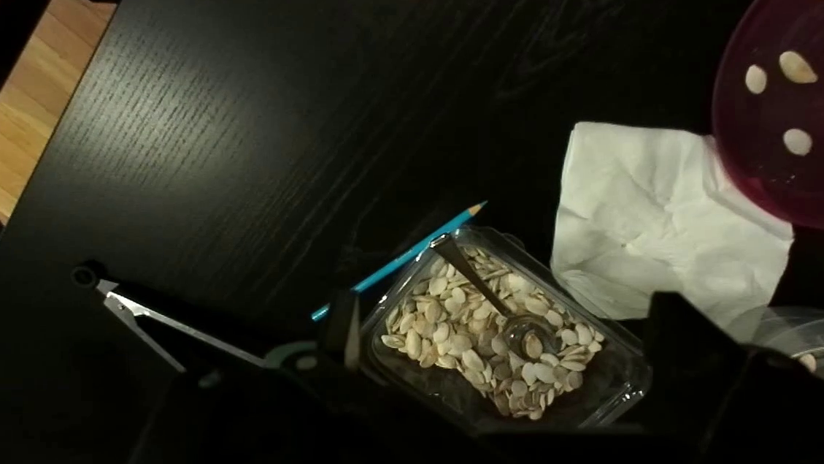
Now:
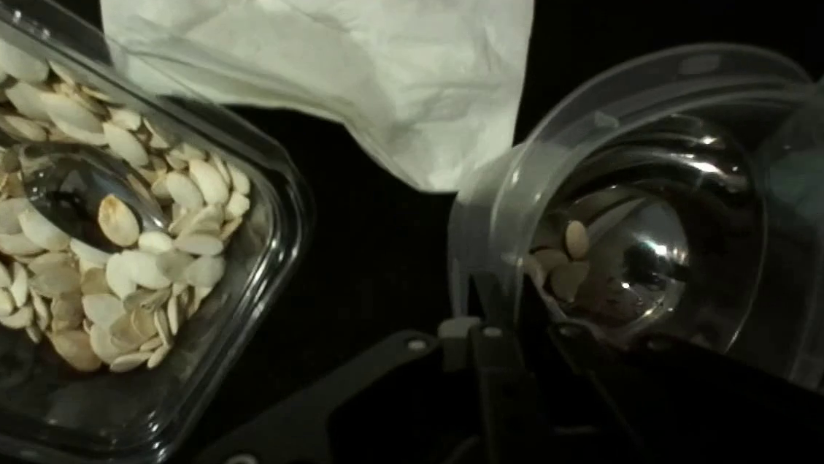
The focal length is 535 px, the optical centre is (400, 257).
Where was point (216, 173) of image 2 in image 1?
[588, 331]
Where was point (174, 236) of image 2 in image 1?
[560, 358]
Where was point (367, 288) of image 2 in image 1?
hidden
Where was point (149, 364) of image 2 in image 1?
[531, 417]
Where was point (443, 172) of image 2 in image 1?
hidden
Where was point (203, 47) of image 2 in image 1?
[594, 271]
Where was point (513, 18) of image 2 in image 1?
[773, 266]
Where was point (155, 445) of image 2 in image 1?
hidden
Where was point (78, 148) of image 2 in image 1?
[532, 318]
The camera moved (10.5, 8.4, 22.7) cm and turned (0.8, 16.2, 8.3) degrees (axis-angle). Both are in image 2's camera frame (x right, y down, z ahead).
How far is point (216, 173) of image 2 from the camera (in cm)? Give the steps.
Match in image 1: (588, 331)
Lens distortion: small
Corrected for the turn = (588, 331) rotated by (-0.8, -16.2, -8.3) degrees = (439, 318)
Disparity in x = 439 - 216 = 223 px
Pixels from centre = 439 - 400 = 39 px
Depth = (focal length × move right - pixels from centre × move ahead) / disparity = (535 × 10.5 - 39 × 22.7) / 223 = (5617.5 - 885.3) / 223 = 4732.2 / 223 = 21.2 cm
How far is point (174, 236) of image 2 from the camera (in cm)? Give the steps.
Match in image 1: (560, 358)
Lens distortion: small
Corrected for the turn = (560, 358) rotated by (-0.8, -16.2, -8.3) degrees = (418, 349)
Disparity in x = 418 - 174 = 244 px
Pixels from centre = 418 - 400 = 18 px
Depth = (focal length × move right - pixels from centre × move ahead) / disparity = (535 × 10.5 - 18 × 22.7) / 244 = (5617.5 - 408.6) / 244 = 5208.9 / 244 = 21.3 cm
